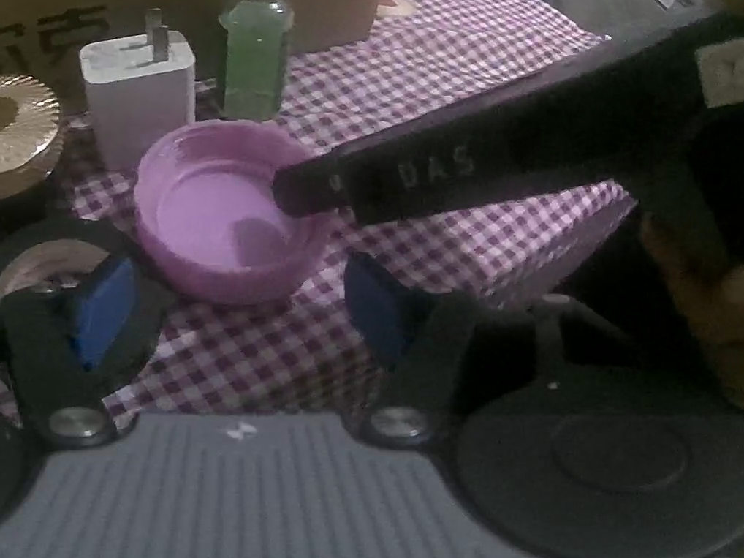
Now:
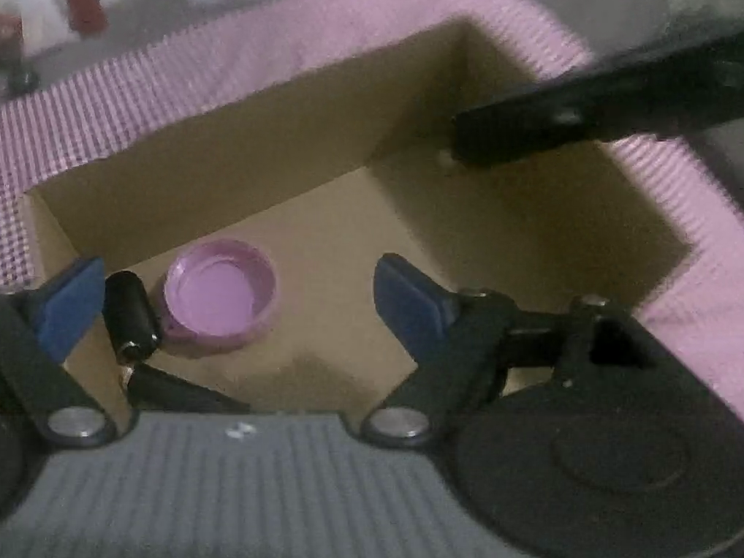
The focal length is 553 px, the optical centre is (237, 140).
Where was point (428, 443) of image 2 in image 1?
on the gripper
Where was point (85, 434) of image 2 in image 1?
on the gripper
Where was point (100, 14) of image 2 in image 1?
out of view
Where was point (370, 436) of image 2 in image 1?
on the gripper
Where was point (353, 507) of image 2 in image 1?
on the gripper
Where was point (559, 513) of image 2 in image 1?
on the gripper
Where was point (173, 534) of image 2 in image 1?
on the gripper
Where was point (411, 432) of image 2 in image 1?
on the gripper
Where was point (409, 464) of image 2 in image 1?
on the gripper
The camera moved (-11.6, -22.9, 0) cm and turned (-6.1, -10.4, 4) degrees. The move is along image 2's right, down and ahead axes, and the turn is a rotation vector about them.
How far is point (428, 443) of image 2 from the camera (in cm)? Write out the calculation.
Same point in image 1: it moves with the camera, so can't triangulate
Estimated depth ≈ 5.9 cm
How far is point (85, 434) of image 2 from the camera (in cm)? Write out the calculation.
Same point in image 1: it moves with the camera, so can't triangulate
Estimated depth ≈ 5.9 cm
